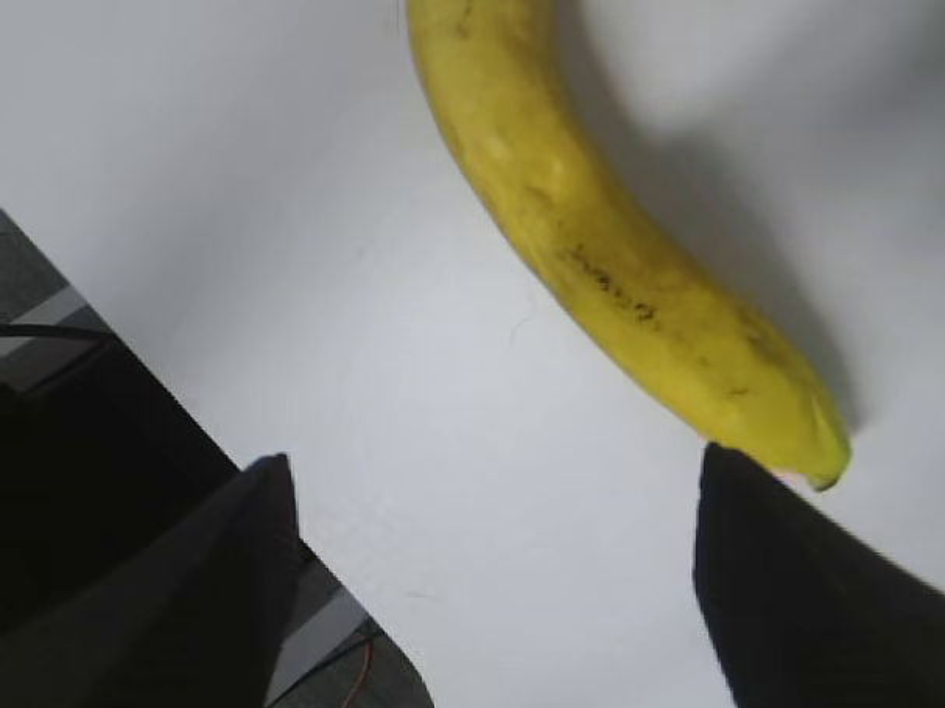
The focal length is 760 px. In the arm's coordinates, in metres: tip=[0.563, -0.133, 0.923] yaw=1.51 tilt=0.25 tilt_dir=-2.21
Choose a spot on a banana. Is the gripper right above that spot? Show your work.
Banana: at (623, 273)
Going straight down, the gripper lands at: (573, 309)
Gap right in the picture ≈ 0.016 m
Gap up in the picture ≈ 0.023 m
Picture right, in the arm's axes = (cos(yaw), sin(yaw)) = (cos(1.51), sin(1.51)) = (0.061, 0.998)
Picture up, in the arm's axes = (-sin(yaw), cos(yaw)) = (-0.998, 0.061)
Move = gap right * picture right + gap up * picture up = 0.016 * (0.061, 0.998) + 0.023 * (-0.998, 0.061) = (-0.022, 0.017) m
Target = tip + move = (0.563, -0.133) + (-0.022, 0.017) = (0.541, -0.116) m
Length of the move = sqrt((-0.022)^2 + 0.017^2) = 0.028 m
Lined up (within 0.02 m)? 0.028 >= 0.02, so no
